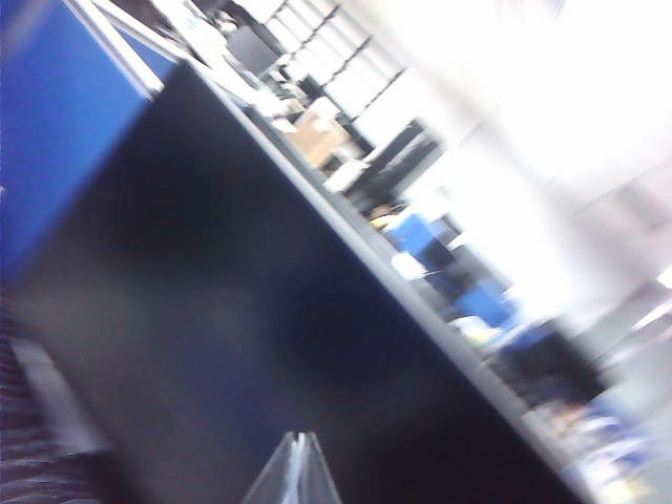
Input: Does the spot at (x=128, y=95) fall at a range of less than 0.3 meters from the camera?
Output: no
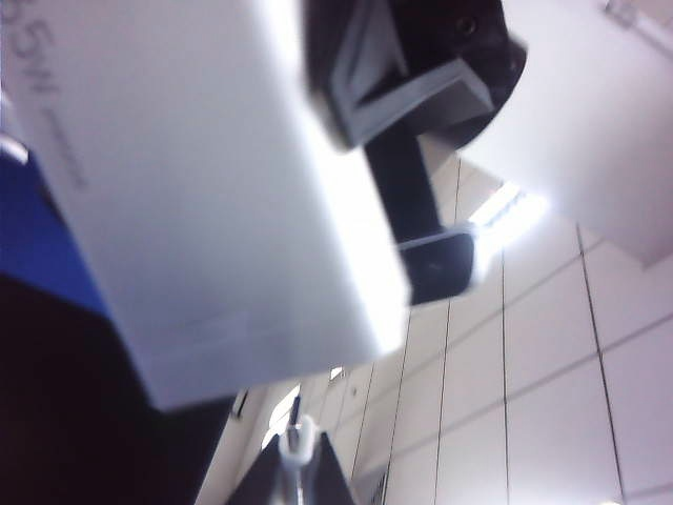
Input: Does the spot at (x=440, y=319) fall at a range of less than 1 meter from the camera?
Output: no
